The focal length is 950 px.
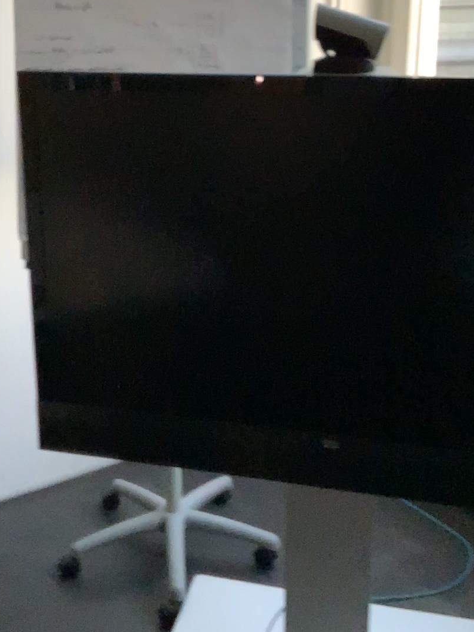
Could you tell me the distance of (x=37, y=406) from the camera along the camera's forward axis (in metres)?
2.11

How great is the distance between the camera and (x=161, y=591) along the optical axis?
2.55 meters

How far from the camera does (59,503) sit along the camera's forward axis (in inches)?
115

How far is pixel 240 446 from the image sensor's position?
1996 millimetres

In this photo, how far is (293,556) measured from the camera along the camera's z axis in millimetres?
2109

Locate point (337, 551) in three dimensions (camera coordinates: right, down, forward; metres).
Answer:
(0.21, 0.49, 2.07)

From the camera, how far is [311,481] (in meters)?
2.00

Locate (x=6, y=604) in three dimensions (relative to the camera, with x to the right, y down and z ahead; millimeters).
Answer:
(-597, 747, 2491)

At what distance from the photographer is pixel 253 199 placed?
5.98 feet

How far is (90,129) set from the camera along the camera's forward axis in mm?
1842

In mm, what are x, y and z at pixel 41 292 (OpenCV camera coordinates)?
(-415, -49, 1999)

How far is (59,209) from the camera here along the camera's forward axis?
1.91 meters
